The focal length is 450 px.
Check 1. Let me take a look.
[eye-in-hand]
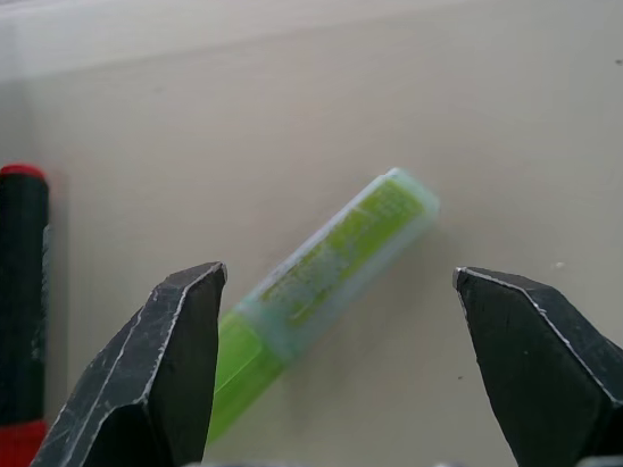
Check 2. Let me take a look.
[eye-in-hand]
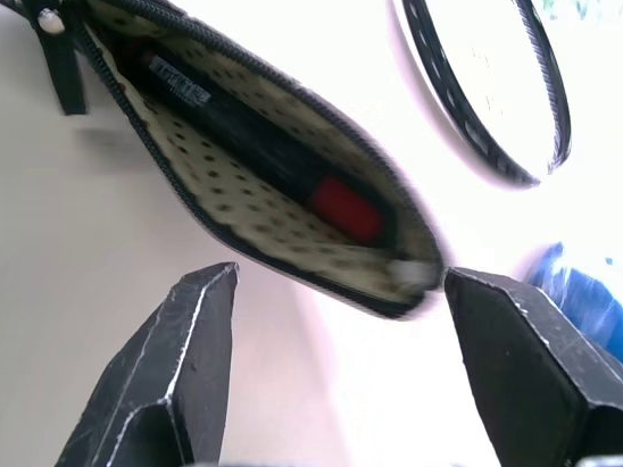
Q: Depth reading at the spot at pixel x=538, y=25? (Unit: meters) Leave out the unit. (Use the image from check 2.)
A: 0.458
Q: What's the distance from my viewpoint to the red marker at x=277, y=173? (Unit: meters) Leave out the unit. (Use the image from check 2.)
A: 0.169
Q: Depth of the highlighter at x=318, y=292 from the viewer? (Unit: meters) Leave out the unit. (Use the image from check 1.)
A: 0.136
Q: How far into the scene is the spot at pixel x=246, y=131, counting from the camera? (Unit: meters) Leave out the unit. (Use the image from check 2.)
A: 0.169
